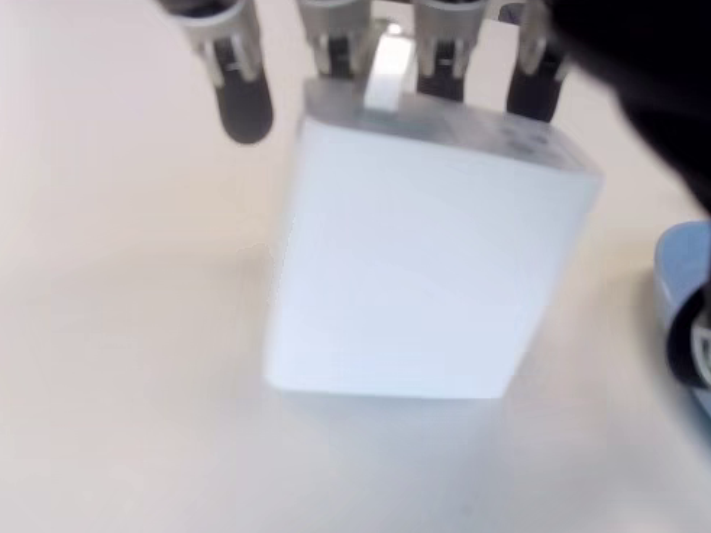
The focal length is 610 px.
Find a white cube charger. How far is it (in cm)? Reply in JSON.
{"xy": [422, 267], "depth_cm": 11.5}
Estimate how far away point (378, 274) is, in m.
0.114
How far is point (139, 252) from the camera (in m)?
0.155
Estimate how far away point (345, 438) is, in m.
0.123
